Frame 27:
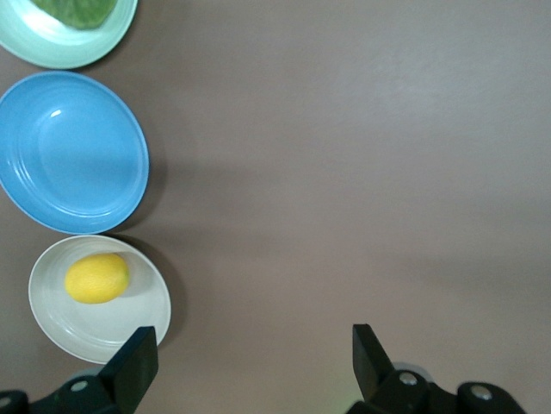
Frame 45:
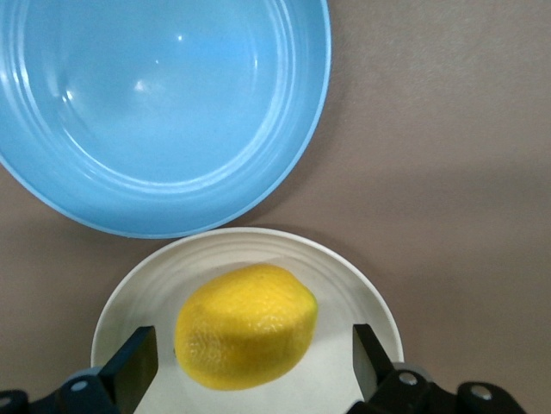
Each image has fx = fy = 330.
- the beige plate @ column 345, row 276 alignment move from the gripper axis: right by 5.3 centimeters and up by 1.4 centimeters
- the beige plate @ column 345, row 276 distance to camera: 20.3 centimeters
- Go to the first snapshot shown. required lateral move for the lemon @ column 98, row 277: left
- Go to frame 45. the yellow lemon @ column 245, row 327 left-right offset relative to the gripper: left by 0.6 centimeters
